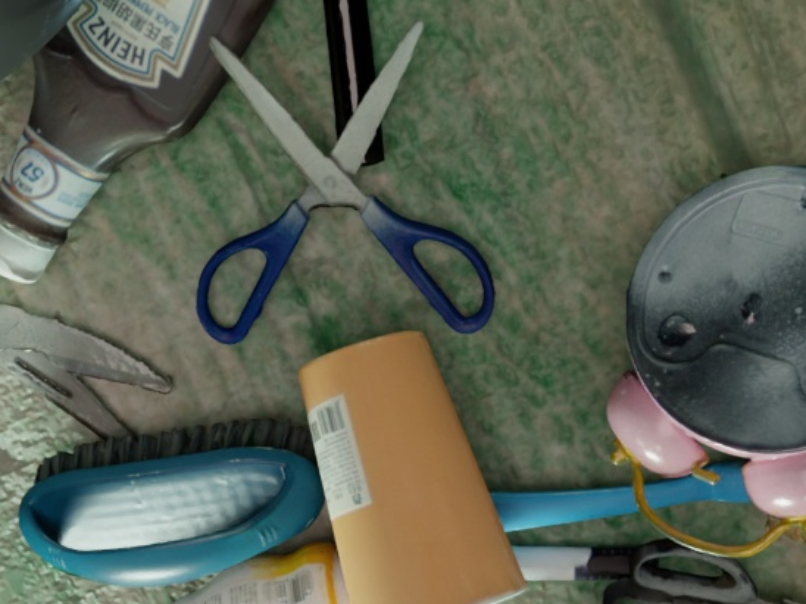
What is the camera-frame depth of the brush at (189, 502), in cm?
61.0
